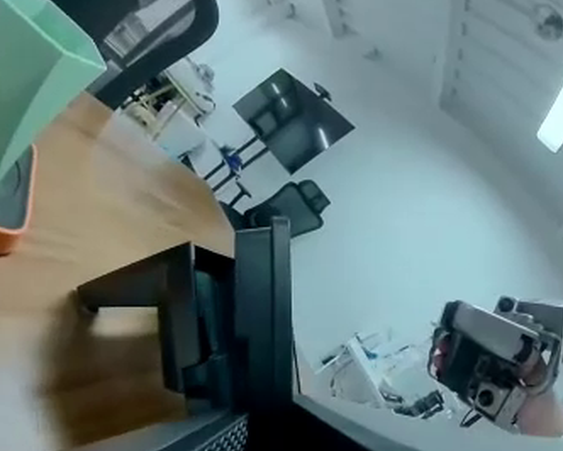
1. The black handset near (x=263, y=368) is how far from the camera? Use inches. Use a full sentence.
The depth of the black handset near (x=263, y=368) is 3.4 in.
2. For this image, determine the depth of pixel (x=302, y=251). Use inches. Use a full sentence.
Pixel (x=302, y=251) sits 87.6 in from the camera.
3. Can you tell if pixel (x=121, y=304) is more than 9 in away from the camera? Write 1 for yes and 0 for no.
0
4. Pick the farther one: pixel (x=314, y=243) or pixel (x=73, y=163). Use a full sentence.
Of pixel (x=314, y=243) and pixel (x=73, y=163), the camera is farther from pixel (x=314, y=243).
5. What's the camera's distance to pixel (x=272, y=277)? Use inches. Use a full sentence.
The camera's distance to pixel (x=272, y=277) comes out to 3.8 in.
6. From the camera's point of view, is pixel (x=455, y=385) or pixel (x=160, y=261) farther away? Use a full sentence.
Of the pair pixel (x=160, y=261) and pixel (x=455, y=385), the one farther out is pixel (x=455, y=385).
